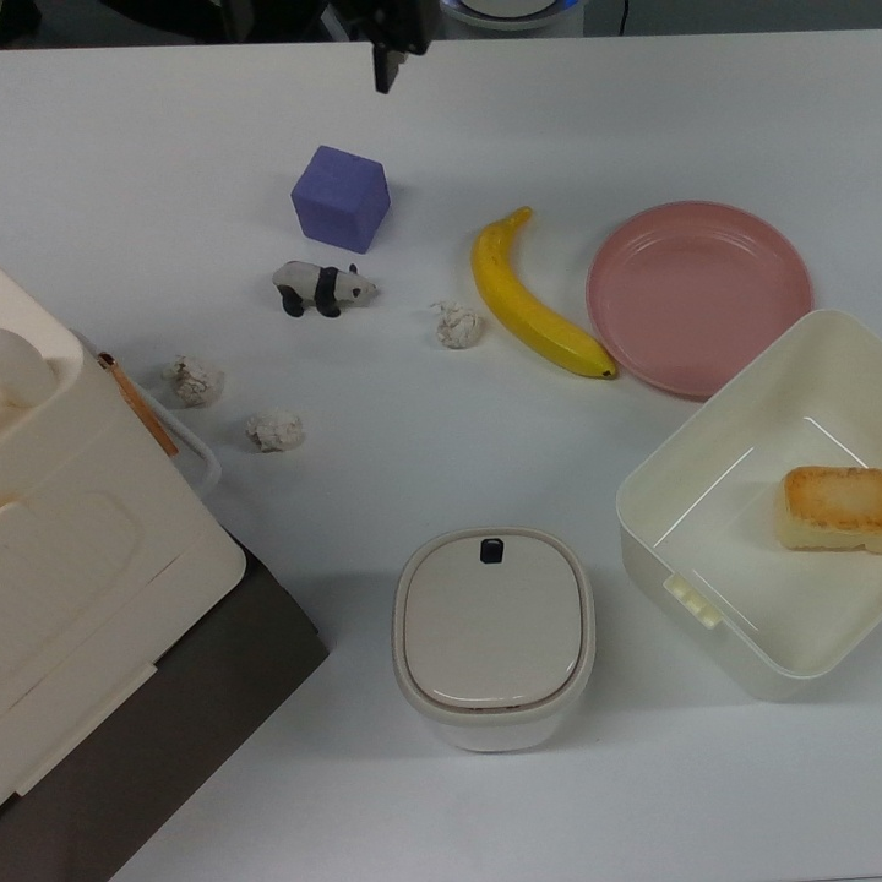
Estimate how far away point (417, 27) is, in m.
0.593
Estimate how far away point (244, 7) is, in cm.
64.5
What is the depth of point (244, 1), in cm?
64.3
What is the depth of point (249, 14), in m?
0.653
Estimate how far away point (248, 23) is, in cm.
65.8
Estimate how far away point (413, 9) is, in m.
0.582
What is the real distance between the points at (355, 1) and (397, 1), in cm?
2.7
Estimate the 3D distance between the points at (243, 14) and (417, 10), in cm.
12.9
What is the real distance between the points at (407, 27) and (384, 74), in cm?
5.2
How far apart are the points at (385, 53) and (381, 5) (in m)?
0.026
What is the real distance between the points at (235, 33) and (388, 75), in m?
0.094
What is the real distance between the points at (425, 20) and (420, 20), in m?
0.003
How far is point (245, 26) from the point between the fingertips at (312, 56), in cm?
4.3
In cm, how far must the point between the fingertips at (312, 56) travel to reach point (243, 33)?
4.3
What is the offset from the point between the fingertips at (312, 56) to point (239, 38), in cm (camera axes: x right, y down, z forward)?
-4.2, -0.9, -0.6
